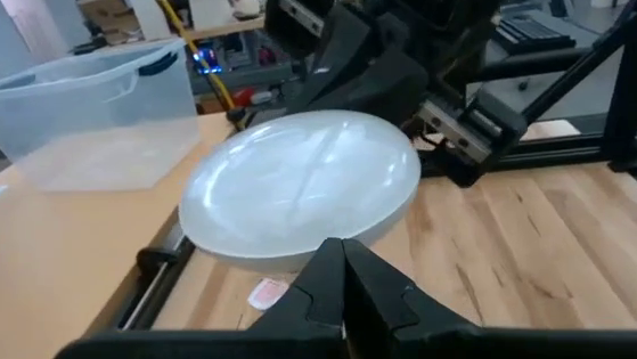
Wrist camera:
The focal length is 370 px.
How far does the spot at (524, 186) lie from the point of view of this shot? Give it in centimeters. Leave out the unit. 62.3
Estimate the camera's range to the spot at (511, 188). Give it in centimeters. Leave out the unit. 62.3
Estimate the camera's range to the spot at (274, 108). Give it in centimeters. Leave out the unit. 256.5
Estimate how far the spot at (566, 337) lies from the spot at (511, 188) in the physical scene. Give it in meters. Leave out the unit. 0.659
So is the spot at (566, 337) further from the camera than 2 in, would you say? nope
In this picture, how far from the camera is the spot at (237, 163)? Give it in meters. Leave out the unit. 0.166
